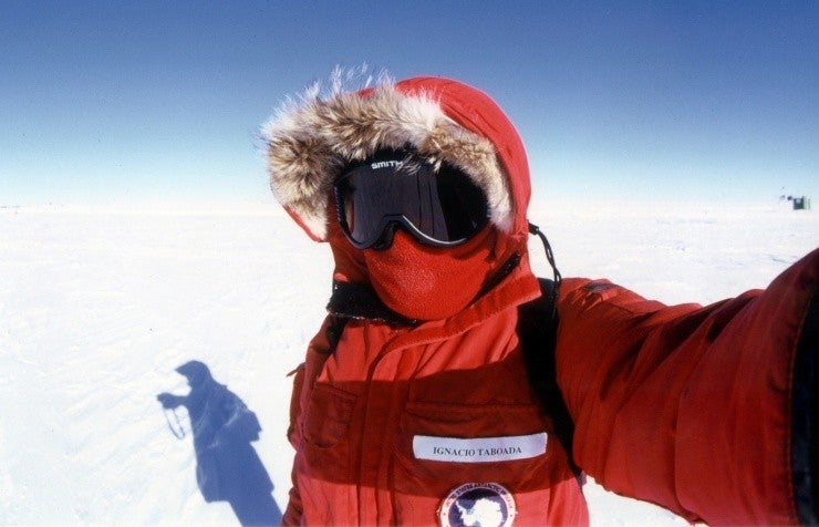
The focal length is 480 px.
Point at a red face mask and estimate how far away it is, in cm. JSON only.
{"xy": [431, 275], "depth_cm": 58.4}
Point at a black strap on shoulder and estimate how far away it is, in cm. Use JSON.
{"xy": [543, 362], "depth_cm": 47.1}
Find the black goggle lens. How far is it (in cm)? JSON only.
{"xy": [408, 203], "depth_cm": 61.9}
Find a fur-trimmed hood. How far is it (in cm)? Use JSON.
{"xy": [395, 126], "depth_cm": 58.2}
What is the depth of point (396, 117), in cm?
57.6
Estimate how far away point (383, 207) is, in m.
0.636
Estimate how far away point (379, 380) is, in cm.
52.5
